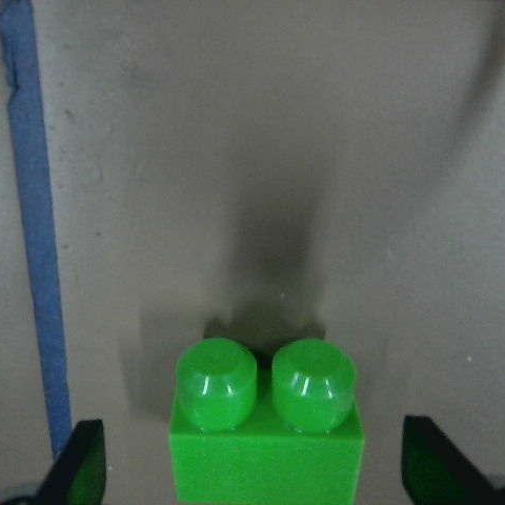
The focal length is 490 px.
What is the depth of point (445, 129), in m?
0.130
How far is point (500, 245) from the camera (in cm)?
14.8
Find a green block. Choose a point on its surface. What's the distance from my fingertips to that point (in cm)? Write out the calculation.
Where the fingertips would meet: pixel (251, 432), depth ≈ 16.0 cm
Green block: pixel (260, 462), depth ≈ 16.1 cm
Forward = object depth - fingertip depth = 16.1 - 16.0 = 0.1 cm
Right of the fingertips ≈ 0.3 cm
Down from the fingertips ≈ 1.0 cm
Distance = √(forward² + right² + down²) = √(0.1² + 0.3² + 1.0²) = 1.0 cm
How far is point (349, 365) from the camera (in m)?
0.157
